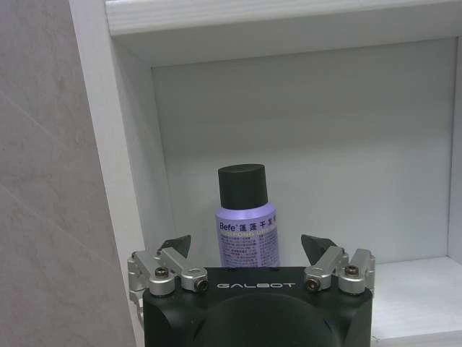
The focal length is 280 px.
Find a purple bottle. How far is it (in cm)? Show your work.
Location: (246, 216)
Edges: (216, 218), (275, 214)
Apparent span = sqrt((275 - 216)^2 + (218 - 214)^2) = 59 px
True span: about 4.2 cm
Depth = focal length * true span / apparent span = 280 * 4.2 / 59 = 19.9 cm
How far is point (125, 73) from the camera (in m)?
0.17
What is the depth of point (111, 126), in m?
0.16
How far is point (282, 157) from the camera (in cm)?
25.9
